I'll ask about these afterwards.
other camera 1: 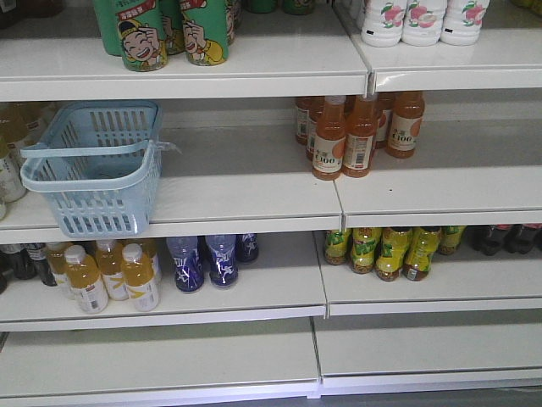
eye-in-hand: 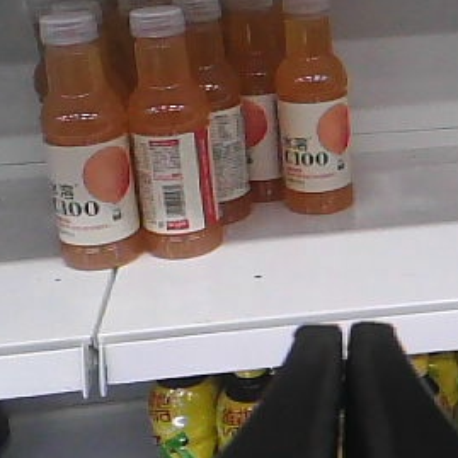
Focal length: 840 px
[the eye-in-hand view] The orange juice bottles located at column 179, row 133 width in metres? 0.059 m.
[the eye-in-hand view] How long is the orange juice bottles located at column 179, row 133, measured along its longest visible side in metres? 0.199 m.
